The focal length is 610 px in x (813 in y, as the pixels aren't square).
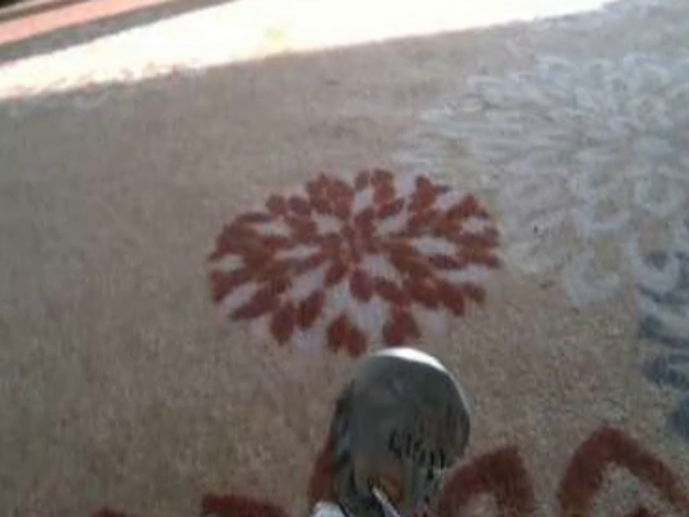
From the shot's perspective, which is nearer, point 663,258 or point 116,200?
point 663,258

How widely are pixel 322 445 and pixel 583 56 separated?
54.6 centimetres

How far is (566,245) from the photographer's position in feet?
1.337

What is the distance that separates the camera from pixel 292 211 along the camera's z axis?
1.574 ft

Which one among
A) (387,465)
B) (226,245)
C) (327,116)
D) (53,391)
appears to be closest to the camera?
(387,465)

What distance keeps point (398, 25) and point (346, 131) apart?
1.102 ft

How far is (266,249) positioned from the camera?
0.440 meters

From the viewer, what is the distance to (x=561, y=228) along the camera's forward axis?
42.5 centimetres

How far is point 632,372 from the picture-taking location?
30.9 cm

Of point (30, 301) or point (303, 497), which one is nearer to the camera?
point (303, 497)

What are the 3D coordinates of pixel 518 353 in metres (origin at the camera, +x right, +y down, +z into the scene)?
(0.094, 0.039, 0.329)

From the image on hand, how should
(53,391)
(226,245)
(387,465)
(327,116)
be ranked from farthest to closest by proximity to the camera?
1. (327,116)
2. (226,245)
3. (53,391)
4. (387,465)

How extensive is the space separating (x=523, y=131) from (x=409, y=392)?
1.184 ft

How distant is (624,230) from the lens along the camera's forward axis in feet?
1.359

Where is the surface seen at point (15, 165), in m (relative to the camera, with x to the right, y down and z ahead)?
(-0.336, -0.071, 0.617)

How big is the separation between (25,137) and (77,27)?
46.8 cm

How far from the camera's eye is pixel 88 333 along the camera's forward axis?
1.247 feet

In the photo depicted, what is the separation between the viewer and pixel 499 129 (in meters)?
0.564

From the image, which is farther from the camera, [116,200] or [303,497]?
[116,200]

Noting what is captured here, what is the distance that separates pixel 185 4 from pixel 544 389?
39.85 inches

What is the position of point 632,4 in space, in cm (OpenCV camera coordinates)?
(38.6, -25.4, 84.7)

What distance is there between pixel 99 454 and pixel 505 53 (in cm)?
59.4

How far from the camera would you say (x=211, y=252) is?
0.443m
